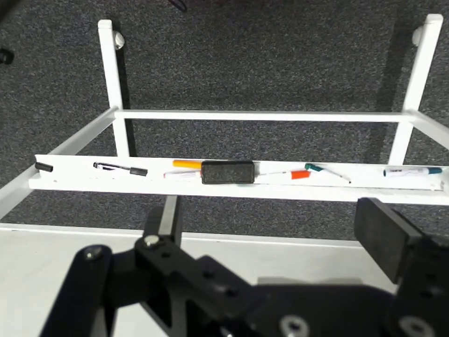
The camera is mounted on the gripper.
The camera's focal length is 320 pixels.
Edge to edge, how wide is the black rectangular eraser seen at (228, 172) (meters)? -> 0.057
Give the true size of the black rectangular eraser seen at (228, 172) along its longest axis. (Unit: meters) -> 0.132
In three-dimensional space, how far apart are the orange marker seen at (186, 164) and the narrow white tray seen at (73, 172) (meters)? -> 0.301
